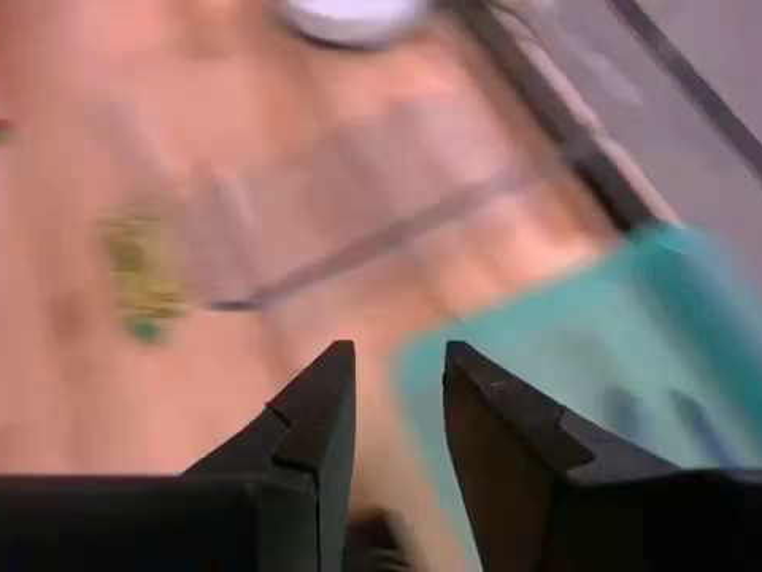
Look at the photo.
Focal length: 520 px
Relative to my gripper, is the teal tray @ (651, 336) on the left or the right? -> right
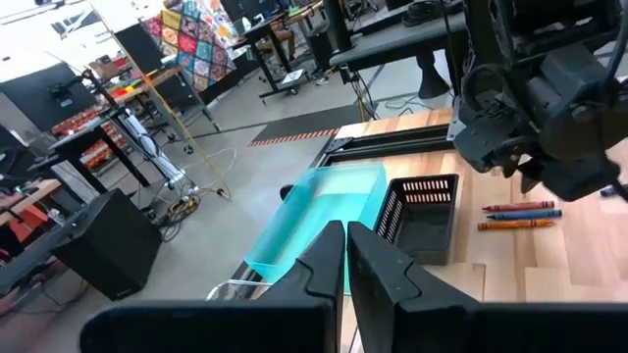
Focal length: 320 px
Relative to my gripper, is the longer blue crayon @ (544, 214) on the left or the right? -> right
